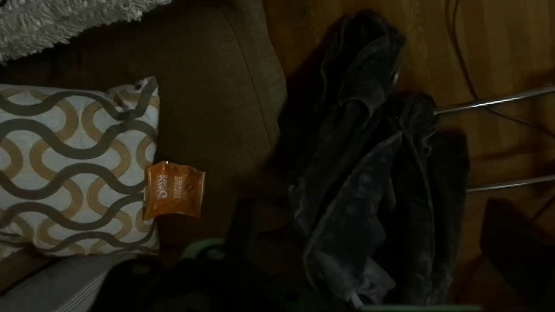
Find out if the spot at (63, 220) is farther than 0.4 m from the camera
Answer:
Yes
I'd like to know which is nearer the camera: the spot at (543, 215) or the spot at (186, 81).
Answer:
spot at (186, 81)
What distance is the spot at (475, 122) from the camera at in m? Number only.
Answer:
1.236
